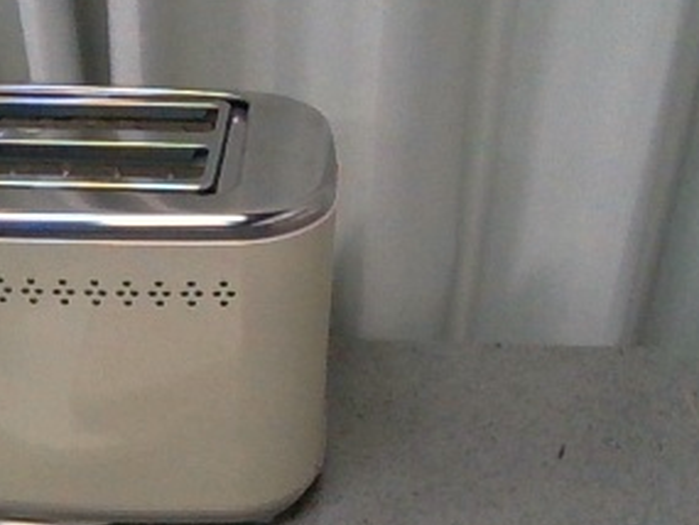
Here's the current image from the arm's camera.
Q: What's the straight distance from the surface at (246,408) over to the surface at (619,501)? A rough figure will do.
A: 214 mm.
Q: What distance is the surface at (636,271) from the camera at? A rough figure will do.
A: 640 mm.
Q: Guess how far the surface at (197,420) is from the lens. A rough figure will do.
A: 437 mm.
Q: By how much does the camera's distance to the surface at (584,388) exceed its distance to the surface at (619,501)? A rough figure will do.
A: 91 mm.
